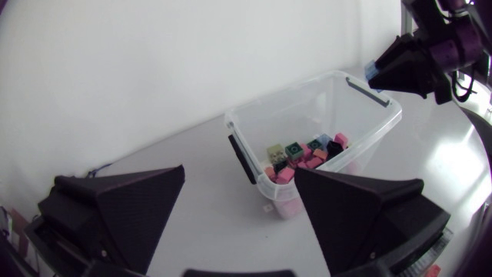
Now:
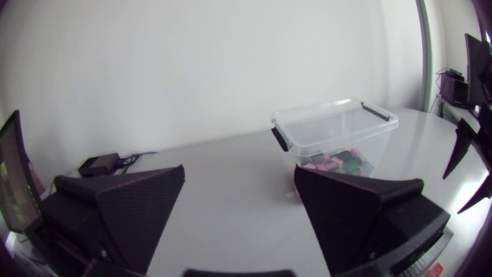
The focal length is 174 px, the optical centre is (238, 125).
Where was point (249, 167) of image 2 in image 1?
[211, 171]
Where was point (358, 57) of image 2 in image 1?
[328, 14]
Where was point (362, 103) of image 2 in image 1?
[347, 79]
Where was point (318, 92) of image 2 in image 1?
[283, 59]
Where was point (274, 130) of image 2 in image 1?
[231, 139]
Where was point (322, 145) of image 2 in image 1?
hidden
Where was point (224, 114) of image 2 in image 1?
[171, 104]
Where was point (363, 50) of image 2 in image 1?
[333, 6]
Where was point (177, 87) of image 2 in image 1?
[110, 86]
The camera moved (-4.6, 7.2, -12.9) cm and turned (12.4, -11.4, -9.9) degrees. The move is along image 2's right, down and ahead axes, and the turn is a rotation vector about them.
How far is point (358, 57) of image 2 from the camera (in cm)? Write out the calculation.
Same point in image 1: (328, 14)
Lens distortion: too large to triangulate
Depth ≈ 66.7 cm
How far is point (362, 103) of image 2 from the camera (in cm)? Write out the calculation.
Same point in image 1: (347, 79)
Lens distortion: too large to triangulate
Depth ≈ 40.3 cm
